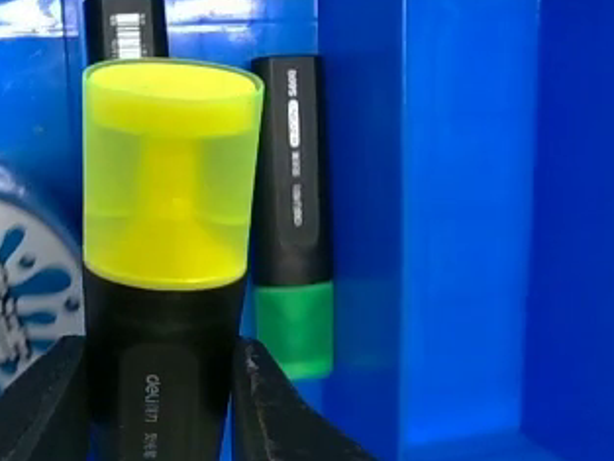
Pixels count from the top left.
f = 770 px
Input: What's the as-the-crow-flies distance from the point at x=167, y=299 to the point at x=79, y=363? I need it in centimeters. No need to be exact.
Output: 2 cm
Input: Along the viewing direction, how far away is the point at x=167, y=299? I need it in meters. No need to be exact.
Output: 0.13 m
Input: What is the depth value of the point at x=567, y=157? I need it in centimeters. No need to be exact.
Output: 28 cm
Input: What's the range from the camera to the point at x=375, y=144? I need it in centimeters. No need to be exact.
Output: 23 cm
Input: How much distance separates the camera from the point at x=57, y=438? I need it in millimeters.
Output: 99 mm
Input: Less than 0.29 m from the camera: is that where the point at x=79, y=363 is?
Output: yes
